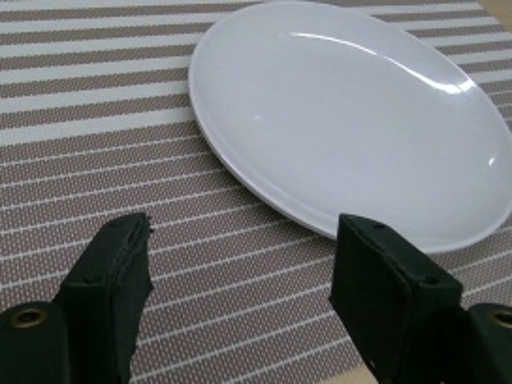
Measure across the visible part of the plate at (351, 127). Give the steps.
True size ≈ 19.6 cm
Edge pixels: (195, 49), (510, 206)
Size in the image = √((510 − 195)² + (206 − 49)²) = 352 px
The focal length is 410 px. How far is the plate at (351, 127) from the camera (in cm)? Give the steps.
Depth = focal length × true size / size in the image = 410 × 19.6 / 352 = 22.8 cm
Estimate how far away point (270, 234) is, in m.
0.203
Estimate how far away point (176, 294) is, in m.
0.179
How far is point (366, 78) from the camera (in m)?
0.278
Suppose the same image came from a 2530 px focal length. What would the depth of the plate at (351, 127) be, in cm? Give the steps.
Depth = focal length × true size / size in the image = 2530 × 19.6 / 352 = 140.9 cm
